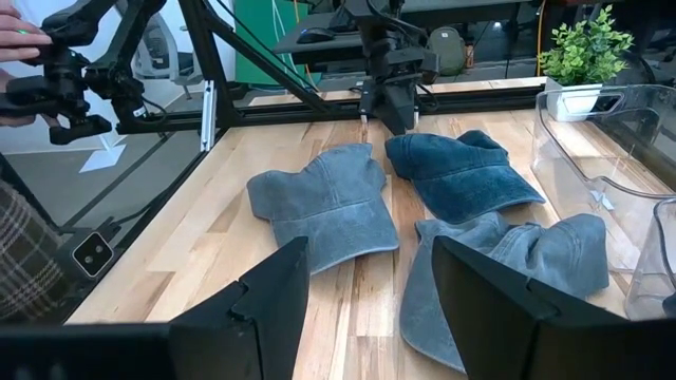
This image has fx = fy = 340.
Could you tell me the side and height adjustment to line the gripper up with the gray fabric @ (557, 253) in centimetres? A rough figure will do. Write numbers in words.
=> Right eighteen centimetres; down ten centimetres.
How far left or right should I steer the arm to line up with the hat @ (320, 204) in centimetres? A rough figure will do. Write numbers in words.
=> Left four centimetres.
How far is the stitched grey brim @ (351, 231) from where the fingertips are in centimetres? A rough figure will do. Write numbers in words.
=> Twenty-seven centimetres.
